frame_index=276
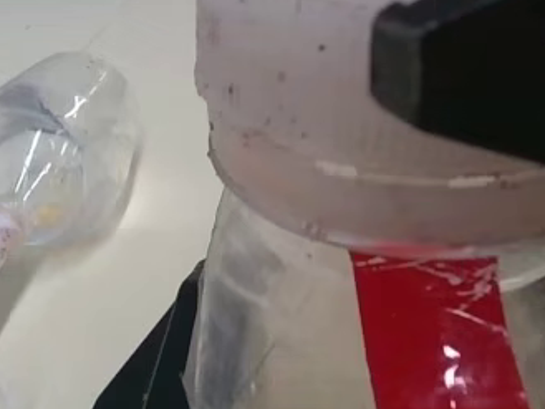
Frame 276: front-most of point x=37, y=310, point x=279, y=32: Point x=279, y=32
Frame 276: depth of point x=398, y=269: 56 millimeters
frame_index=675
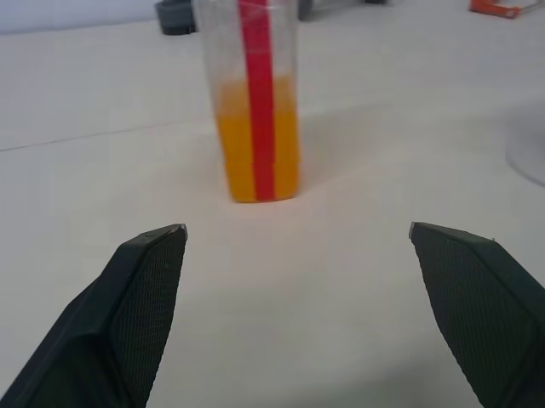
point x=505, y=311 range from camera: 63 millimeters
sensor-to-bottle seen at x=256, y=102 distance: 170 millimeters
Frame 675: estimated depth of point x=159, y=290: 78 millimeters
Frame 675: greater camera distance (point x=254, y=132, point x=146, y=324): Point x=254, y=132
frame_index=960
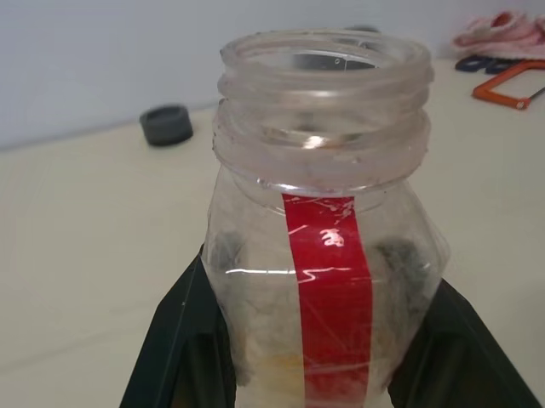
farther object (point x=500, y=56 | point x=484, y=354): Point x=500, y=56
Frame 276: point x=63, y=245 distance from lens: 314 millimeters
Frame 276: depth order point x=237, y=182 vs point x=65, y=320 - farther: Point x=65, y=320
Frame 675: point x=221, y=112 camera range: 177 millimeters
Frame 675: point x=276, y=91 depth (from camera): 168 millimeters
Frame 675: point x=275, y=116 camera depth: 176 millimeters
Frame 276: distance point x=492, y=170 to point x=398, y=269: 12 millimeters
